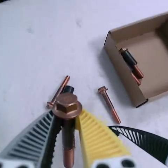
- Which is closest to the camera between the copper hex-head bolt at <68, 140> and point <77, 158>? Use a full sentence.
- Comparing the copper hex-head bolt at <68, 140> and point <77, 158>, the smaller distance from the camera belongs to the copper hex-head bolt at <68, 140>.
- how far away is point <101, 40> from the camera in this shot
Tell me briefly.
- The image puts point <101, 40> at a depth of 35.9 centimeters.
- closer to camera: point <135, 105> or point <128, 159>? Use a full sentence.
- Between point <135, 105> and point <128, 159>, the one that comes first in depth is point <128, 159>.
